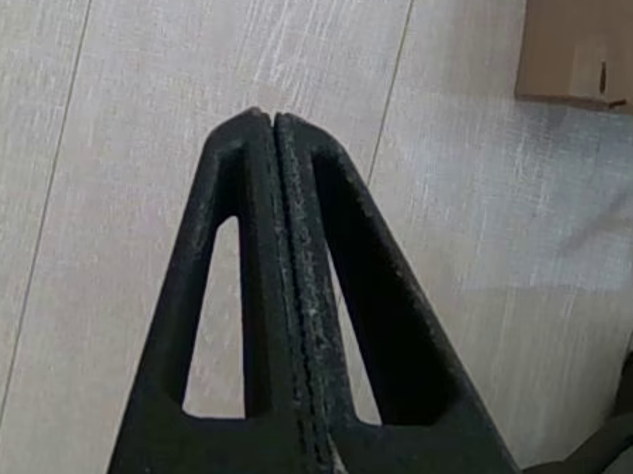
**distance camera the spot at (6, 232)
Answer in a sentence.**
The distance from the camera to the spot at (6, 232) comes out to 24.9 inches.

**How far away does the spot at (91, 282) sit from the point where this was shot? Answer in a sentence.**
The estimated depth of the spot at (91, 282) from the camera is 25.6 inches.

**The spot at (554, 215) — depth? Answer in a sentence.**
From the lens, the spot at (554, 215) is about 27.1 inches away.

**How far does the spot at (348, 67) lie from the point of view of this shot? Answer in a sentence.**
The camera sees the spot at (348, 67) at a depth of 25.6 inches.

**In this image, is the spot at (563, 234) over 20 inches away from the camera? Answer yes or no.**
Yes

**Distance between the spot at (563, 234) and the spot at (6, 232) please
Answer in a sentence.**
The spot at (563, 234) and the spot at (6, 232) sit about 15.7 inches from each other.

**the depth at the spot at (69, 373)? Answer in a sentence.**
Seen from the camera, the spot at (69, 373) lies at a depth of 25.9 inches.

